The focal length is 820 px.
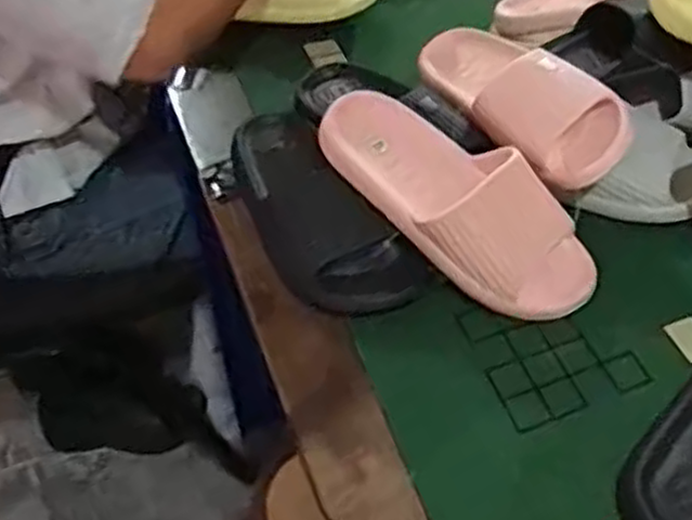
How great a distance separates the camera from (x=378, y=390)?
613 mm

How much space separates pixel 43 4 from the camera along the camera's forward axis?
2.262ft

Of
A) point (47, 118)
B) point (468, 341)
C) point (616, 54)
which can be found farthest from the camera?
point (47, 118)

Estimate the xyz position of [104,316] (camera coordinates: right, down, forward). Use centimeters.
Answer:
(-28.7, 6.7, 105.1)

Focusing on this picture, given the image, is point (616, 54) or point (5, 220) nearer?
point (616, 54)

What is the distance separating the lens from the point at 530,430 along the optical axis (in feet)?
1.93

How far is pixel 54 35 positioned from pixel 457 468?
49.0cm

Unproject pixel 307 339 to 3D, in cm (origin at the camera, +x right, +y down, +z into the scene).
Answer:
(-2.8, 6.0, 64.5)

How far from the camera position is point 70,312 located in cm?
103.0

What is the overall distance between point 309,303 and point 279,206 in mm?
104

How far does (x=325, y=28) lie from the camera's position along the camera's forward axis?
0.92 m

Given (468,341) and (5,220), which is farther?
(5,220)

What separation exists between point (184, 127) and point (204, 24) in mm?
141

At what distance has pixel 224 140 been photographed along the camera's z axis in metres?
0.82

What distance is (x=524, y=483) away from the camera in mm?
564

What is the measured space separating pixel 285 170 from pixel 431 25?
33.1 centimetres

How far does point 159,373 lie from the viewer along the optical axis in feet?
4.35

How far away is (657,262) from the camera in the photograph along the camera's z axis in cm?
67.0

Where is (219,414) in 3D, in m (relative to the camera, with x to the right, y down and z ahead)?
(-0.187, 0.233, 1.310)

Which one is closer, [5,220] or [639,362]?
[639,362]

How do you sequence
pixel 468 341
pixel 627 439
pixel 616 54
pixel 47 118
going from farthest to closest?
1. pixel 47 118
2. pixel 616 54
3. pixel 468 341
4. pixel 627 439

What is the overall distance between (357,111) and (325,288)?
0.489 ft

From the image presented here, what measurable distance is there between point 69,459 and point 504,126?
35.98 inches
